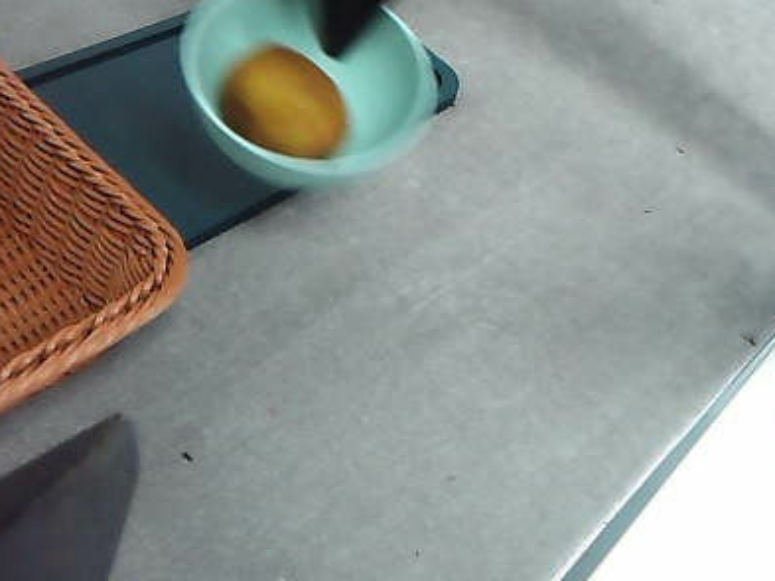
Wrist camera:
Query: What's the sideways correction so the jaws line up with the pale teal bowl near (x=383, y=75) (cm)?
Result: 5.4 to the left
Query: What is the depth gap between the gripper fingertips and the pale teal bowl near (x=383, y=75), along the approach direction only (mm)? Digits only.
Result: 434
